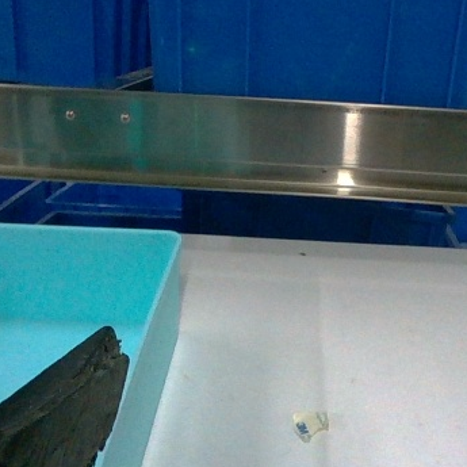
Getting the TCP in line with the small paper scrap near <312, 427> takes 0.005 m left and 0.265 m down.
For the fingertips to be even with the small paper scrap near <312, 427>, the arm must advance 0.197 m.
